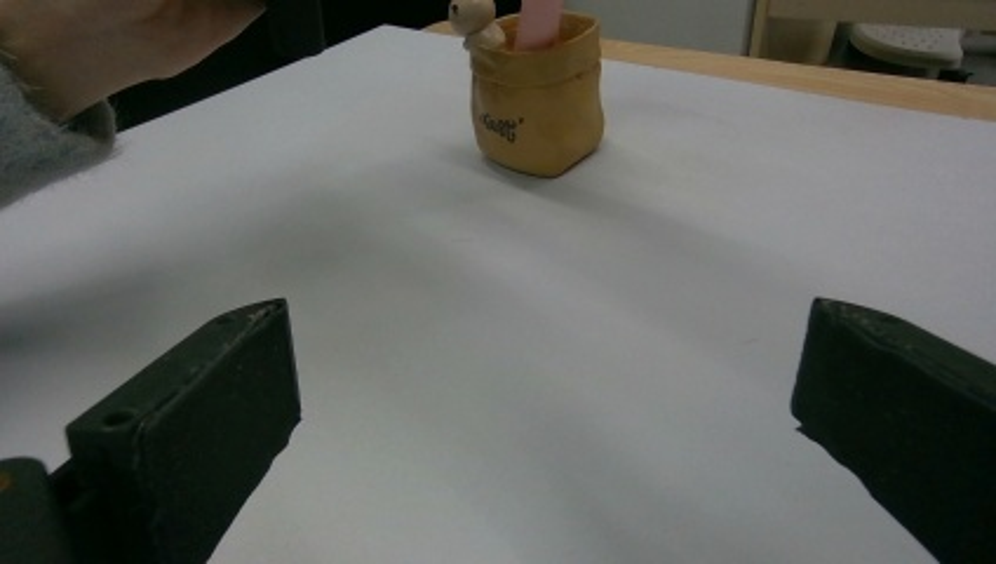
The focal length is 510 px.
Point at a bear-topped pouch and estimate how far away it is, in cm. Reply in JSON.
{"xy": [534, 88], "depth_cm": 27.7}
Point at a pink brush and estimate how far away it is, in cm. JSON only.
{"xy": [536, 36], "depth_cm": 26.9}
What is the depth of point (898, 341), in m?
0.072
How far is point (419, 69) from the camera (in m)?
0.510
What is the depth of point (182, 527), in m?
0.062
